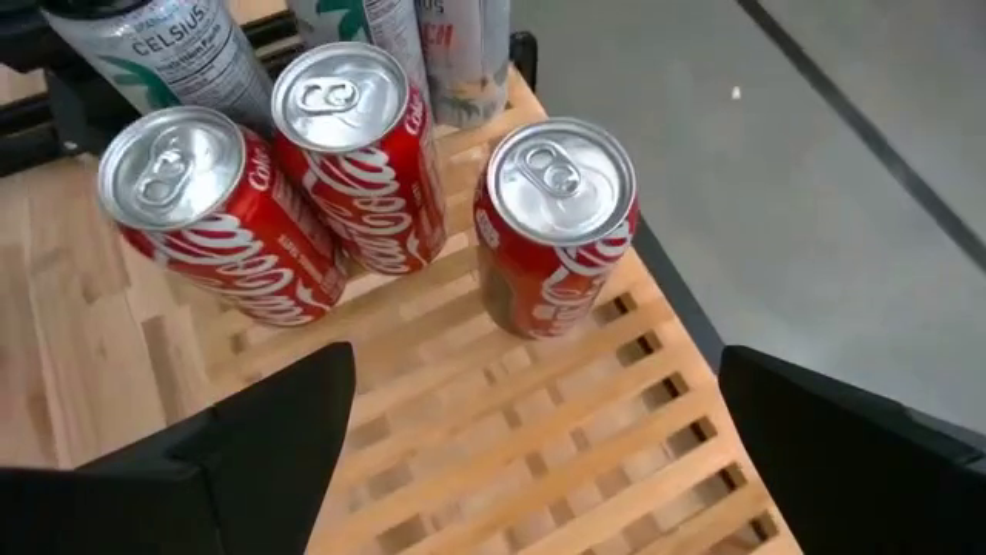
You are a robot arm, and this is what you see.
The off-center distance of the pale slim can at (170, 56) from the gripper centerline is 13.5 centimeters to the left.
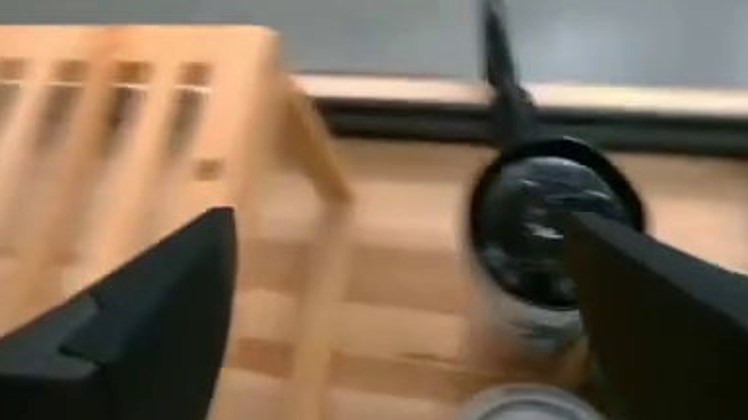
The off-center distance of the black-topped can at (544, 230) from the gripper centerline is 4.6 centimeters to the right.
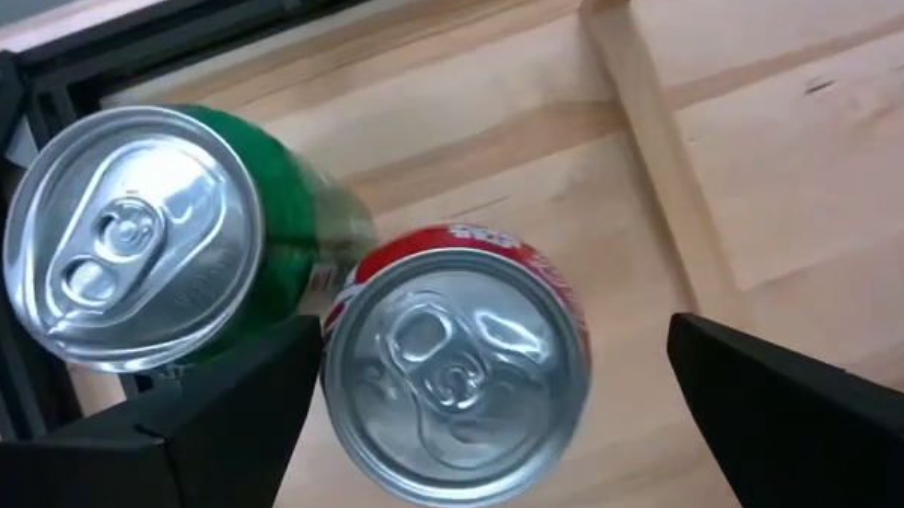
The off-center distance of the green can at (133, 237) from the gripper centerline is 7.6 centimeters to the left.
